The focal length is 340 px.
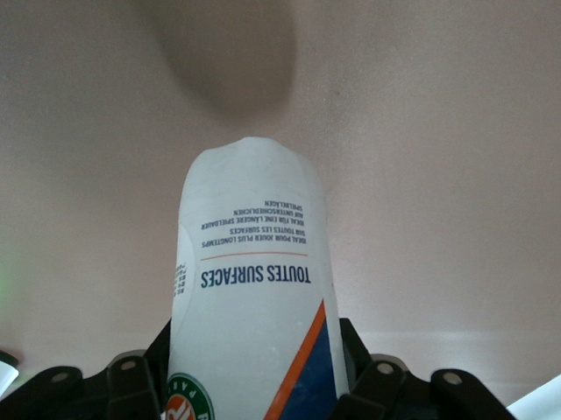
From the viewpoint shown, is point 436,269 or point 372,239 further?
point 436,269

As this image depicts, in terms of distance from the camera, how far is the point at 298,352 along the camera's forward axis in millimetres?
114

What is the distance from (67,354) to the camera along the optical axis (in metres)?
0.563

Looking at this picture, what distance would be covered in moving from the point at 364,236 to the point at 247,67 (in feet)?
0.604

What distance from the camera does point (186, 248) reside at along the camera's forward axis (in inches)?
5.44

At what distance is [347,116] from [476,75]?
79 mm

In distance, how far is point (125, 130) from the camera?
235 millimetres

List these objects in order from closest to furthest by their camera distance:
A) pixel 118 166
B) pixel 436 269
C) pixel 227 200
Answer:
pixel 227 200
pixel 118 166
pixel 436 269

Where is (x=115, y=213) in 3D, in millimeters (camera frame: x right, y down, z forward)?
(-149, 0, 299)

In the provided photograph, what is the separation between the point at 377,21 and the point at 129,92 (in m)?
0.154

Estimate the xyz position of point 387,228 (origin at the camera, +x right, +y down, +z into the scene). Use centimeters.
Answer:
(9.4, 1.4, 30.6)

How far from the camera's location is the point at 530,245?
31.9 cm

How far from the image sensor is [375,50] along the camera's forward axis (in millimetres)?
192

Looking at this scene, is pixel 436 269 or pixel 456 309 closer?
pixel 436 269

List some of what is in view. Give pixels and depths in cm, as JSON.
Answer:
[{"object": "can", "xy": [254, 306], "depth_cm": 11.8}]

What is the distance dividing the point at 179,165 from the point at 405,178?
0.173 metres

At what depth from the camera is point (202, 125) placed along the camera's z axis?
0.758 feet

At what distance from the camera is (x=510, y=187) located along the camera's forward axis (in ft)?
0.873
